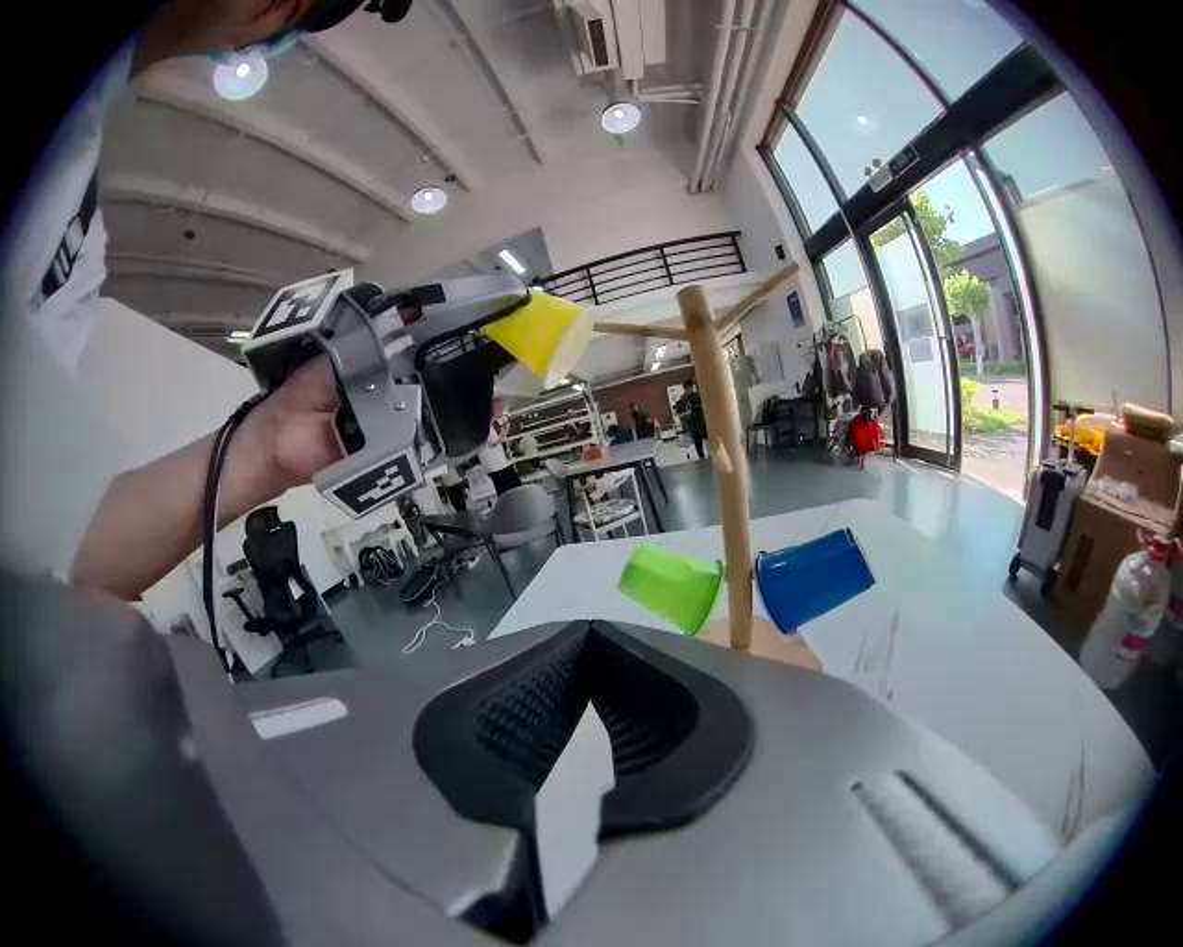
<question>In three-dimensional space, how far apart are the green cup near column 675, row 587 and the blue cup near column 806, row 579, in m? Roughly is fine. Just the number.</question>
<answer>0.10</answer>
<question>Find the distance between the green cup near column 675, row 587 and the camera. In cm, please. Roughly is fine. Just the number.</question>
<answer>21</answer>
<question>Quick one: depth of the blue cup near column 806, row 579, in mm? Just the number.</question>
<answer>168</answer>
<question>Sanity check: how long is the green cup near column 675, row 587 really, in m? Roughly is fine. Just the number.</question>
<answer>0.08</answer>
